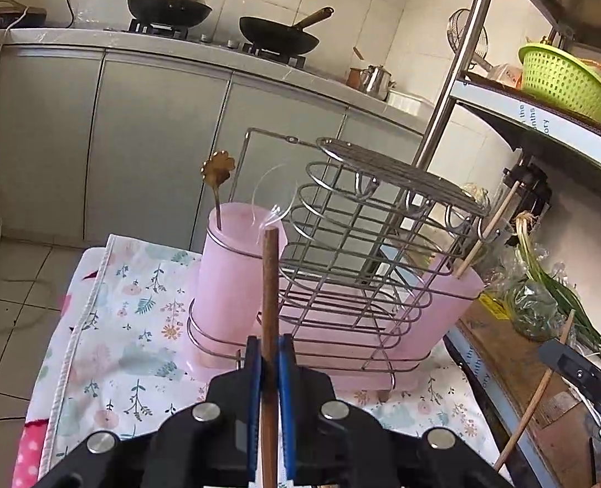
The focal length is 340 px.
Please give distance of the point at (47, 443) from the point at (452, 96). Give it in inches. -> Straight line: 33.0 inches.
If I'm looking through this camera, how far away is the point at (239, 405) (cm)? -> About 8.0 centimetres from the camera.
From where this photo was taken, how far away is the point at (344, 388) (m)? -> Roughly 0.324 metres from the viewpoint.
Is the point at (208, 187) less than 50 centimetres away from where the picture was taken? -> no
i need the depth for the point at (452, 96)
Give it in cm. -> I'd say 63.0 centimetres.
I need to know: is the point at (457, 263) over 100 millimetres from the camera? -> yes
